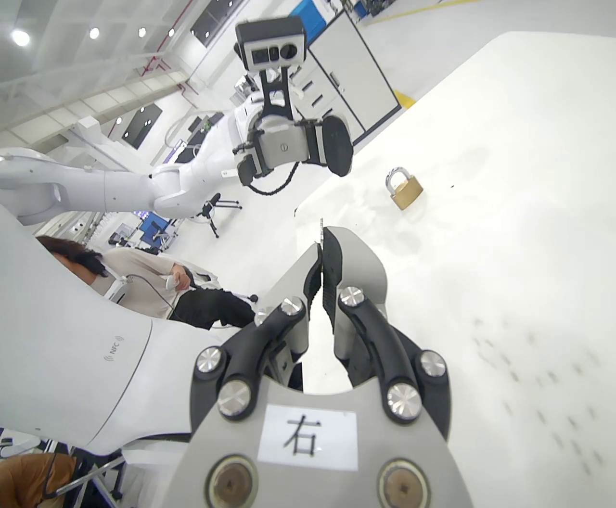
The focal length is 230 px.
Question: Report the depth value at pixel (73, 385). A rough figure will do.
Answer: 11 in.

Question: Give me the depth of pixel (139, 71). A rough figure will do.
Answer: 176 in.

Question: How distant is pixel (325, 40) from pixel (558, 143)? A rough figure will do.
Answer: 84 in.

Question: Which one is farther, camera-wise: pixel (558, 143) or pixel (319, 60)?
Answer: Pixel (319, 60).

Question: In this picture, how far from the camera is pixel (281, 336)? A rough figure will do.
Answer: 3 in.

